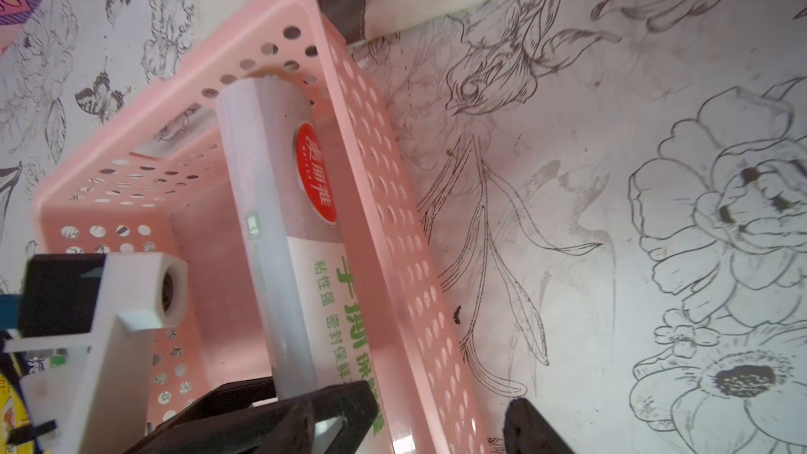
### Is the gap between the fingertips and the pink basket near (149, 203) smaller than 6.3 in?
No

